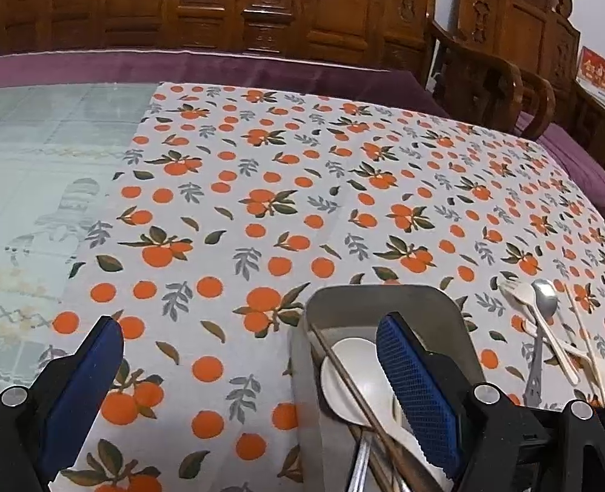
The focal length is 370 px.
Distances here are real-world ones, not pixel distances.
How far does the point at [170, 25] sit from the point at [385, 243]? Approx. 109.3 centimetres.
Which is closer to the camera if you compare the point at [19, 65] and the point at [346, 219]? The point at [346, 219].
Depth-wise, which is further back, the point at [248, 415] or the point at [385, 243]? The point at [385, 243].
